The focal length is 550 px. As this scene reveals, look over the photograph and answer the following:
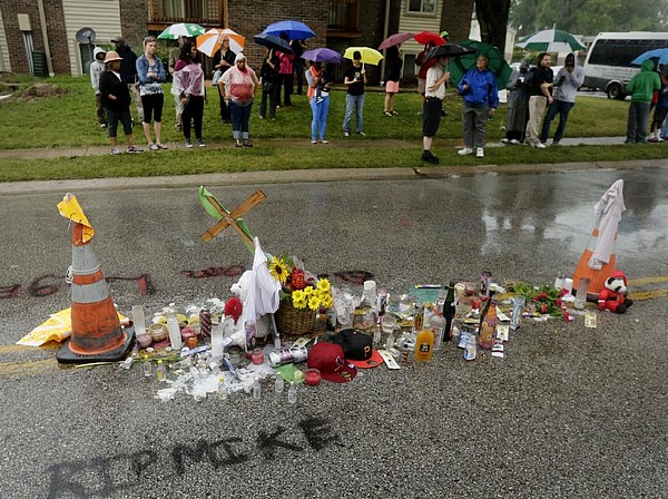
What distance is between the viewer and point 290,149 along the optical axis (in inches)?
466

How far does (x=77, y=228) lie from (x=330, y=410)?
7.41 ft

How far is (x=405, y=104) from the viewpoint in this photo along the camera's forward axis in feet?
57.3

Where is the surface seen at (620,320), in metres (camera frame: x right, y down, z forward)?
(2.60, 0.64, 4.96)

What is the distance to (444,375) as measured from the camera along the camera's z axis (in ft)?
13.2

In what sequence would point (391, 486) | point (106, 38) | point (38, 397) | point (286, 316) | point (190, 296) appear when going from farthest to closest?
1. point (106, 38)
2. point (190, 296)
3. point (286, 316)
4. point (38, 397)
5. point (391, 486)

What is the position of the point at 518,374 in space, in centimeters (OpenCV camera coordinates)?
(137, 93, 406)

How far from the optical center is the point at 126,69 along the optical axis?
11640 mm

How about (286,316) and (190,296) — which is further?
(190,296)

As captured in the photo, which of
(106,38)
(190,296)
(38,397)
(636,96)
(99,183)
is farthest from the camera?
(106,38)

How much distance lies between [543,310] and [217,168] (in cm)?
691

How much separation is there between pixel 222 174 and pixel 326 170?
1997 mm

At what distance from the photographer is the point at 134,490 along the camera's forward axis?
9.60 feet

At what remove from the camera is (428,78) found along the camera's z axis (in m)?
10.3

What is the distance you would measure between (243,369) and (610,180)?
31.4 feet

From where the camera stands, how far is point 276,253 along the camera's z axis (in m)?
6.37

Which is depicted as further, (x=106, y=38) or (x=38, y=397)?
(x=106, y=38)

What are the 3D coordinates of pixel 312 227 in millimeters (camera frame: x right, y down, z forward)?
(-290, -290, 7369)

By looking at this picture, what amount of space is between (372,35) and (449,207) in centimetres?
1880

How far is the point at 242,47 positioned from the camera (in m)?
13.1

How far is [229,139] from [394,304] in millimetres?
8616

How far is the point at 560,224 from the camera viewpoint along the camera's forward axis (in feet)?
25.8

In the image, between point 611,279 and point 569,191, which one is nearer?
point 611,279
